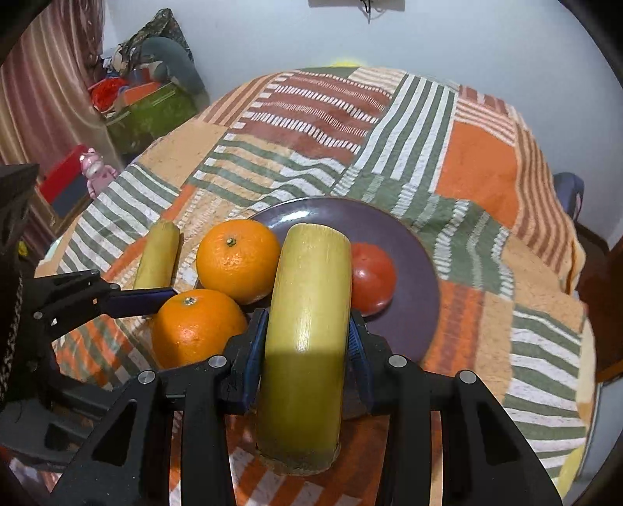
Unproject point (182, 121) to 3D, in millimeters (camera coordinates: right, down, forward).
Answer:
(-758, -853, 1182)

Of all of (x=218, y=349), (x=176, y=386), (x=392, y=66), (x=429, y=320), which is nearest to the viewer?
(x=176, y=386)

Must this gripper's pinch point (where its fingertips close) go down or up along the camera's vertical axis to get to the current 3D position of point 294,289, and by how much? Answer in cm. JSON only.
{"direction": "up", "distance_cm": 2.3}

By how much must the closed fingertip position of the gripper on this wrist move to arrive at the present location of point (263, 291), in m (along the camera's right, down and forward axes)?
(-0.031, -0.013, 0.040)

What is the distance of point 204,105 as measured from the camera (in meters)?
1.223

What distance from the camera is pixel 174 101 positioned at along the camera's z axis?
1051mm

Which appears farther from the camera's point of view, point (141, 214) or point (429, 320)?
point (141, 214)

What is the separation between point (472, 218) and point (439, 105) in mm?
232

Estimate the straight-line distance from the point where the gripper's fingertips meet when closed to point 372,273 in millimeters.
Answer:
51

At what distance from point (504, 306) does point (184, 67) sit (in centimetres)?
159.0

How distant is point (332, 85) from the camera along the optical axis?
1.039 ft

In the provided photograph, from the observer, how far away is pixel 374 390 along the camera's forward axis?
0.067 m

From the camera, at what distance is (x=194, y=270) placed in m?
0.208

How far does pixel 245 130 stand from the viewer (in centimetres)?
30.7

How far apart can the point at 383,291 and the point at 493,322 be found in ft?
0.353

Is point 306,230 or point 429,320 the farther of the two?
point 429,320

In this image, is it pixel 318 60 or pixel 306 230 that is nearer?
pixel 306 230

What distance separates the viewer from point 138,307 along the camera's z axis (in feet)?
0.425

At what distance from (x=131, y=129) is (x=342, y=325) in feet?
4.964

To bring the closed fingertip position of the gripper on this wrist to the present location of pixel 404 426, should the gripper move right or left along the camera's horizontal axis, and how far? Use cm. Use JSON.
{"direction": "right", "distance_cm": 2.6}

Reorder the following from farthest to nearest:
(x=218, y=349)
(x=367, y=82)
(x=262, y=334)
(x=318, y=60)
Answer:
(x=318, y=60)
(x=367, y=82)
(x=218, y=349)
(x=262, y=334)

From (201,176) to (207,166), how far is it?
18 mm

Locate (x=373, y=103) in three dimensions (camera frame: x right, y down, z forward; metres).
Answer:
(0.108, -0.240, 0.307)

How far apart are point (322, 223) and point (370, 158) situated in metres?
0.130

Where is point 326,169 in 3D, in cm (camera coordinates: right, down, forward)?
(2.6, -10.4, 26.8)

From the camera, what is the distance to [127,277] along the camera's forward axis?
0.727 feet

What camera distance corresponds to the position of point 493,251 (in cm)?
21.2
